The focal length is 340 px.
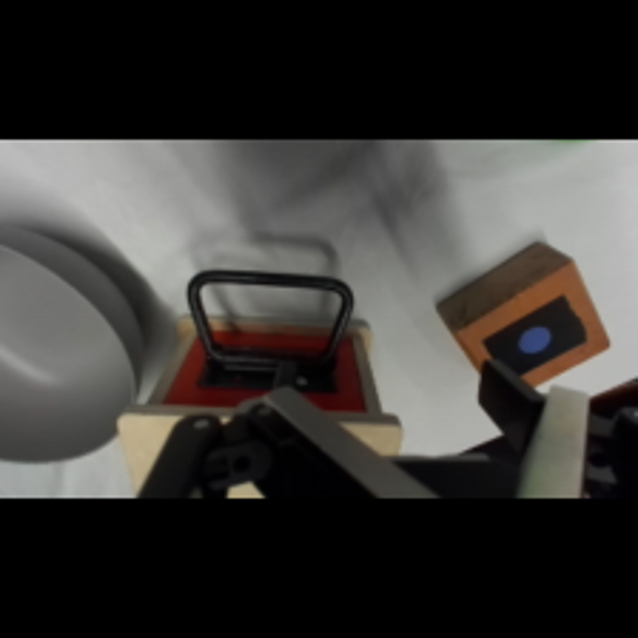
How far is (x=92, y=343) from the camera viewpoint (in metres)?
0.28

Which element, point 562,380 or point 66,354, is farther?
point 562,380

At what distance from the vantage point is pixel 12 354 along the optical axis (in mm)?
275

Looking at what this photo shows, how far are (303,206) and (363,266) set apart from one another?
62 millimetres

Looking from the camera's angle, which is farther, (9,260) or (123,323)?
(9,260)

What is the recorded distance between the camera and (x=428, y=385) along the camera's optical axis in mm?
317

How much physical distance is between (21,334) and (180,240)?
0.15 m

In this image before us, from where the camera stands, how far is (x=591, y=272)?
268mm

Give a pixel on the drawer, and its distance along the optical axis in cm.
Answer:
[269, 363], 22.6 cm

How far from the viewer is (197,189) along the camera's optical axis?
22.7 centimetres

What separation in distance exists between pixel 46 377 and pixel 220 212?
205 mm

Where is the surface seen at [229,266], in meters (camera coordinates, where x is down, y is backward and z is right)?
(-0.042, -0.253, -0.067)

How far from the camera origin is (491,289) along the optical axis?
0.25m

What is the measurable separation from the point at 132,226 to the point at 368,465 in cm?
23.3

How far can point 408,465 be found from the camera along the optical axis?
85mm

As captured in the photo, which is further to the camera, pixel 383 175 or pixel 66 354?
pixel 66 354

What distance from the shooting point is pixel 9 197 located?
0.733ft

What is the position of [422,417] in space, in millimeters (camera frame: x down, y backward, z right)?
(92, -335, 100)
